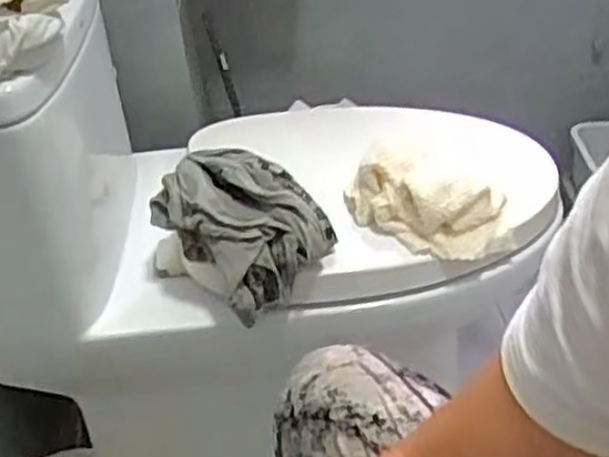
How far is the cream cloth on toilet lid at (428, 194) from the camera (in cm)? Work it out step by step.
Opposite edges: (358, 167), (513, 242)
Actual size ≈ 18.7 cm
Size in pixels = √((513 − 358)² + (242 − 167)²) = 172 px
Focal length ≈ 760 px
Depth = focal length × actual size ÷ size in pixels = 760 × 18.7 ÷ 172 = 82.6 cm
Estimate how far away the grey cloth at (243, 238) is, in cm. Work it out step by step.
Opposite edges: (167, 173), (291, 292)
Actual size ≈ 18.7 cm
Size in pixels = √((291 − 167)² + (292 − 173)²) = 172 px
Depth = focal length × actual size ÷ size in pixels = 760 × 18.7 ÷ 172 = 82.6 cm
